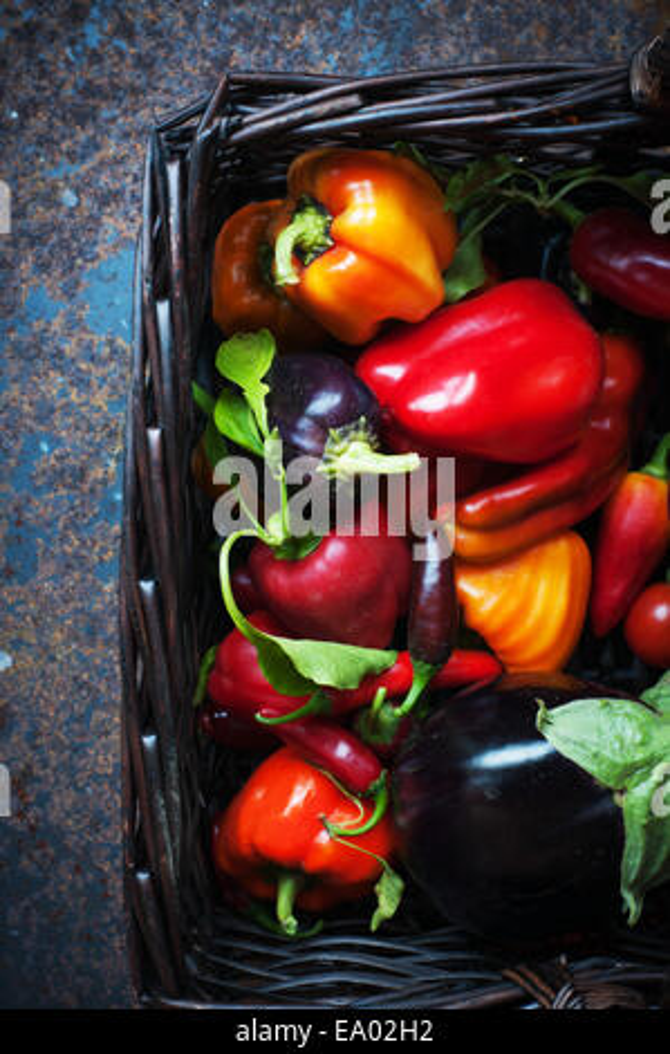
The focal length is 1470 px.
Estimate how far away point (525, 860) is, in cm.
57.9
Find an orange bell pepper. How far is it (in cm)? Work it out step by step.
Location: (361, 241)
Edges: (341, 149), (379, 326)
Span in the image = √((379 - 341)² + (326 - 149)²) = 181 px
Real span ≈ 7.5 cm
Depth = focal length · real span / span in the image = 1470 · 7.5 / 181 = 60.9 cm
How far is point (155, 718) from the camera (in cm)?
59.0
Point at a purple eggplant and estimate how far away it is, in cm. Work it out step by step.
Location: (507, 815)
Edges: (460, 694), (554, 936)
Span in the image = √((554 - 460)² + (936 - 694)²) = 260 px
Real span ≈ 10.4 cm
Depth = focal length · real span / span in the image = 1470 · 10.4 / 260 = 58.8 cm
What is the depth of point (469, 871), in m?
0.586
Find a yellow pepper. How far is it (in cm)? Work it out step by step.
Location: (529, 602)
Edges: (485, 640), (588, 550)
Span in the image = √((588 - 485)² + (640 - 550)²) = 137 px
Real span ≈ 6.0 cm
Depth = focal length · real span / span in the image = 1470 · 6.0 / 137 = 64.4 cm
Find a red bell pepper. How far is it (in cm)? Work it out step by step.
Location: (491, 375)
Edges: (368, 386), (601, 362)
Span in the image = √((601 - 368)² + (386 - 362)²) = 234 px
Real span ≈ 9.7 cm
Depth = focal length · real span / span in the image = 1470 · 9.7 / 234 = 60.9 cm
